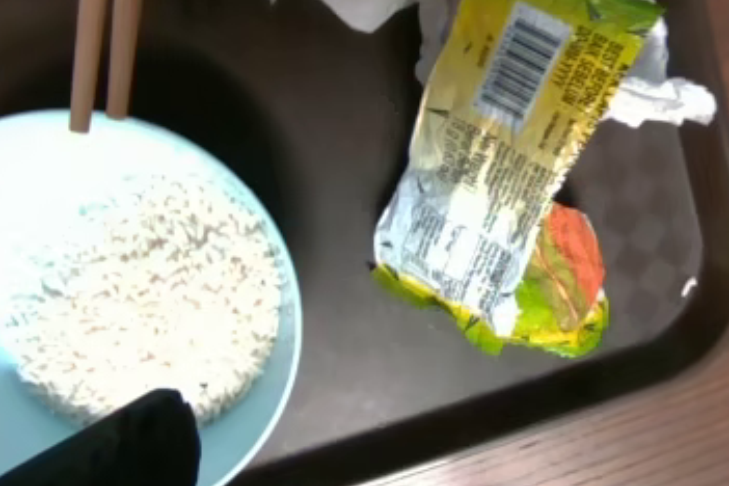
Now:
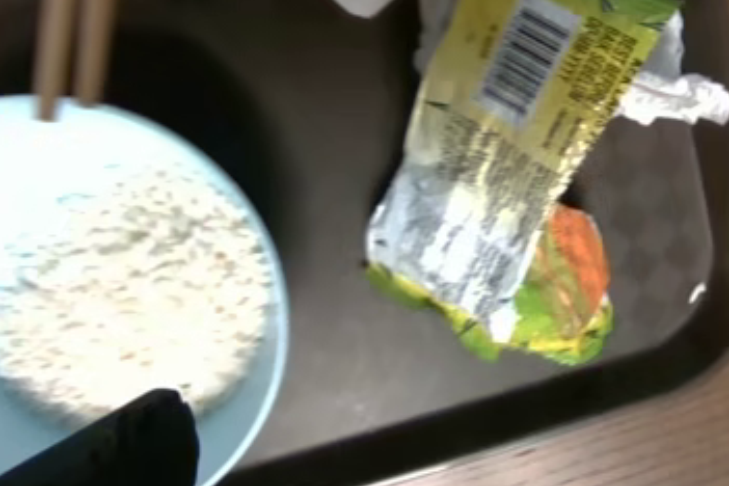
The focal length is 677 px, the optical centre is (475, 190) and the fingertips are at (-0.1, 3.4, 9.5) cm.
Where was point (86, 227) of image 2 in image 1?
[107, 236]
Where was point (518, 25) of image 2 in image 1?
[512, 35]
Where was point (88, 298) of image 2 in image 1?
[110, 303]
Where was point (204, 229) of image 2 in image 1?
[219, 235]
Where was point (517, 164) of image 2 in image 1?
[515, 164]
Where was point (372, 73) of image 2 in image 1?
[376, 84]
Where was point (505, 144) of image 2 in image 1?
[503, 146]
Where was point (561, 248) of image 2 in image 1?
[558, 244]
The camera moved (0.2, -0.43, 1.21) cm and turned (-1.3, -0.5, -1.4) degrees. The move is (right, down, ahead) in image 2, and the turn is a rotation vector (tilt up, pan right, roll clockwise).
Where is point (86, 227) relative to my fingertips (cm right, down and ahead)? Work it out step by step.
In image 1: (107, 236)
Lens distortion: small
With the camera's turn undone = (107, 236) rotated by (1.3, 0.5, 1.4) degrees = (114, 212)
Disparity in x = 114 − 86 = 28 px
Pixels from centre = 114 − 475 = -361 px
Depth = (focal length × move right − pixels from centre × move ahead) / disparity = (677 × 0.2 − (-361) × 1.21) / 28 = (135.4 − (-436.81)) / 28 = 572.21 / 28 = 20.4 cm
Right of the camera = (x − centre x) × depth / focal length = (86 − 475) × 20.4 / 677 = -11.7 cm
Down from the camera = (y − centre y) × depth / focal length = (227 − 190) × 20.4 / 677 = 1.1 cm
Offset = (right, down, depth) − fingertips = (-11.7, 1.1, 20.4) − (-0.1, 3.4, 9.5) = (-11.6, -2.3, 10.9) cm
Would the fingertips close on that exact spot? no
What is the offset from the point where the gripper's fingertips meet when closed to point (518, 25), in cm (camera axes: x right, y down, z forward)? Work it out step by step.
In image 1: (512, 35)
Lens distortion: small
With the camera's turn undone = (512, 35) rotated by (1.3, 0.5, 1.4) degrees = (522, 20)
Disparity in y = 20 − 25 = -5 px, too small to triangulate
Depth by eye ≈ 17.4 cm
Right of the camera = (x − centre x) × depth / focal length = (518 − 475) × 17.4 / 677 = 1.1 cm
Down from the camera = (y − centre y) × depth / focal length = (25 − 190) × 17.4 / 677 = -4.2 cm
Offset = (right, down, depth) − fingertips = (1.1, -4.2, 17.4) − (-0.1, 3.4, 9.5) = (1.2, -7.6, 7.9) cm
Would the fingertips close on that exact spot? no
